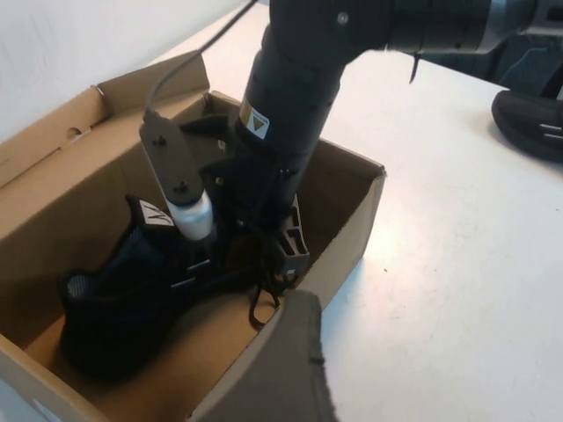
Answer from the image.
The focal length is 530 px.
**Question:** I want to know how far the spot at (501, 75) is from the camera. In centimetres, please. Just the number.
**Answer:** 175.9

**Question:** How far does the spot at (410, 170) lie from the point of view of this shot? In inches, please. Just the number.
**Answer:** 26.3

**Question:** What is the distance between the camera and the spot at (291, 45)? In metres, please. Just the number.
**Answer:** 0.291

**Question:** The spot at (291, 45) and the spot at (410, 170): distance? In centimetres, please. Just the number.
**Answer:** 40.9

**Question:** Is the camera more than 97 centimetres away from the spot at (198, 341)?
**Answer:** no

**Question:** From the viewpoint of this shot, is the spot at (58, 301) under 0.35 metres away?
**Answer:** no

